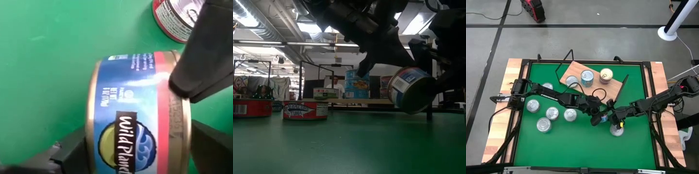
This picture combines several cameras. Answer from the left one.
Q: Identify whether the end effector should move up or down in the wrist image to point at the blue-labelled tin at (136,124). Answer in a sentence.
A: The answer is up.
